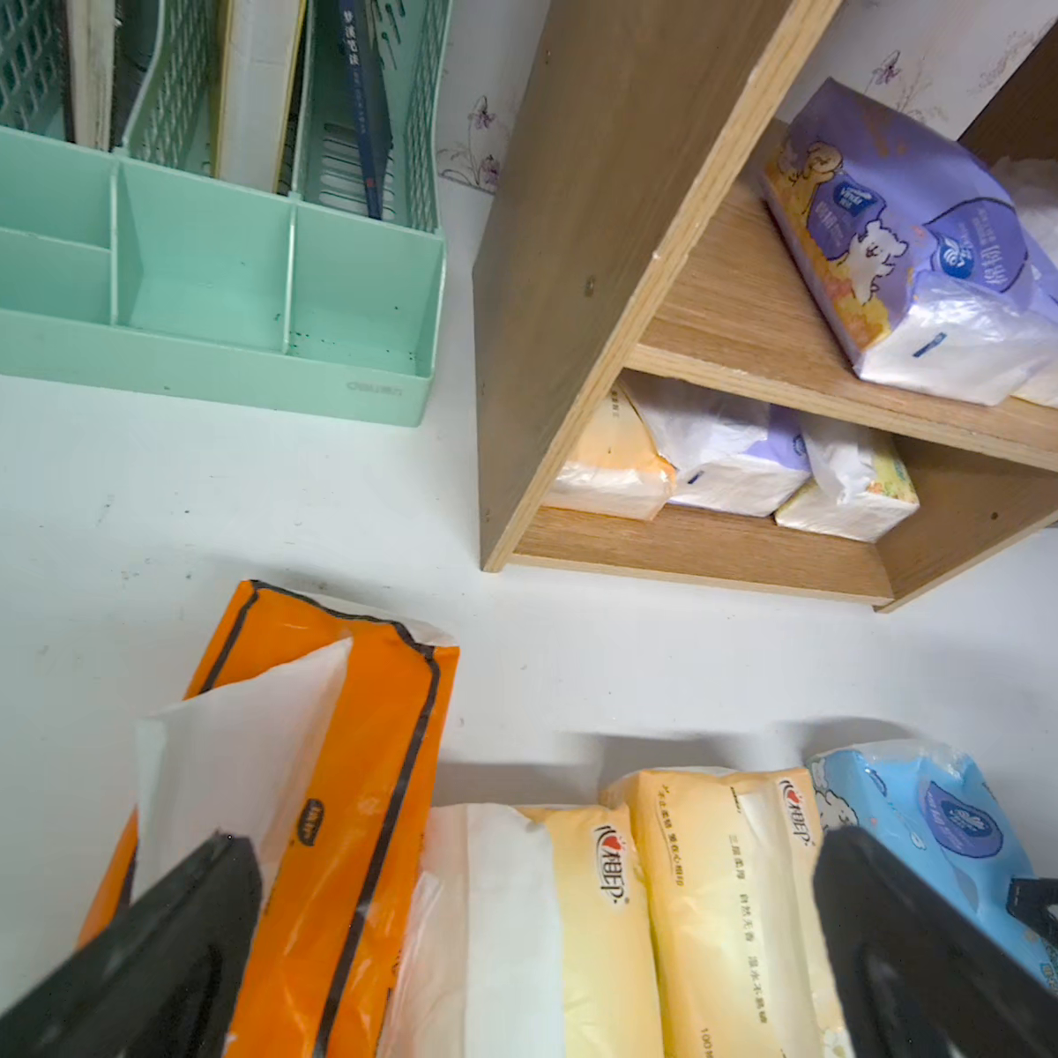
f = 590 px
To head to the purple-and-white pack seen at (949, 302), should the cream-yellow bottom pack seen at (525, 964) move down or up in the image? up
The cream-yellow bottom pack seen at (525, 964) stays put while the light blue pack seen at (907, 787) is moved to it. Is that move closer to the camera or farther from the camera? closer
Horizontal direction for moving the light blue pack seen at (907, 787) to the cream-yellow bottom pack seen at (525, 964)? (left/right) left
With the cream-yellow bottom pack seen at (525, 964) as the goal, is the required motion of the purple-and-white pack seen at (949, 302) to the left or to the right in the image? left
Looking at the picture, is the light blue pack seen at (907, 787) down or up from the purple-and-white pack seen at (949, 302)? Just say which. down
